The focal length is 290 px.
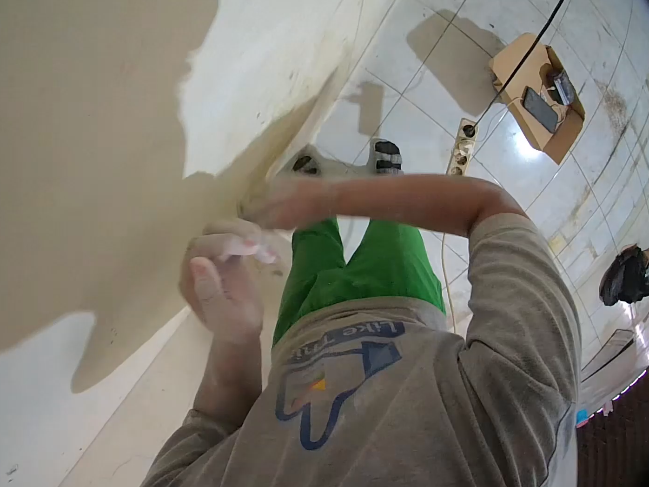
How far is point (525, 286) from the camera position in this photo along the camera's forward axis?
0.207m

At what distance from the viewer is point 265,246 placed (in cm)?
22.7

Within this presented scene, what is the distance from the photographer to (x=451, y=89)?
88.5 cm

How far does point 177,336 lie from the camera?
80.5 centimetres

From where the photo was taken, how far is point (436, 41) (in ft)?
2.674

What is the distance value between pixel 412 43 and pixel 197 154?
1011 mm

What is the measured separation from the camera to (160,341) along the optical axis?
2.502ft

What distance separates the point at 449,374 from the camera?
20.3 cm

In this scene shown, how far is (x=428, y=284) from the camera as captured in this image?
53.4 centimetres

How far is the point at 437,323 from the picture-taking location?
0.466 meters

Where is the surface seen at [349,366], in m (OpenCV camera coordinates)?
(0.032, 0.138, 0.302)

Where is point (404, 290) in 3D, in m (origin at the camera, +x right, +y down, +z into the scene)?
(0.149, 0.086, 0.507)

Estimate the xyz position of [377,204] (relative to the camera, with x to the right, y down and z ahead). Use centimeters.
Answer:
(7.2, -5.0, 37.4)
